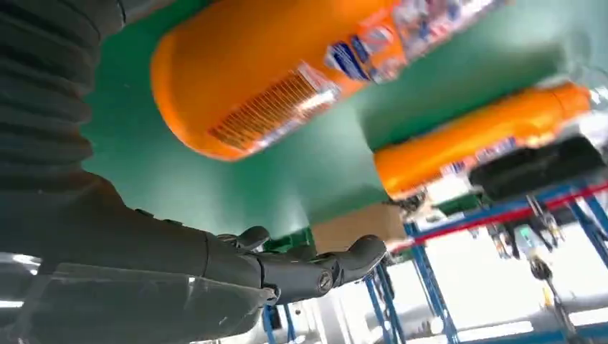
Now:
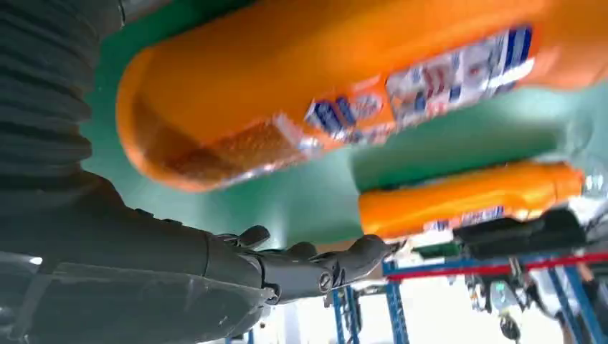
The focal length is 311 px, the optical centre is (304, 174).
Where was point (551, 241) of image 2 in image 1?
[567, 170]
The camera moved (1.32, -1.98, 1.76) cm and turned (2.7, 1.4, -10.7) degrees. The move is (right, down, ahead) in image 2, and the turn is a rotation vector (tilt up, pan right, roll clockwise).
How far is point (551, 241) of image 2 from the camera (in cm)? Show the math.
In image 1: (567, 170)
Lens distortion: small
Without the rotation = (567, 170) rotated by (-2.7, -1.4, 10.7) degrees = (550, 232)
Shift in y = 232 - 241 = -9 px, too small to triangulate
Estimated depth ~ 72.1 cm
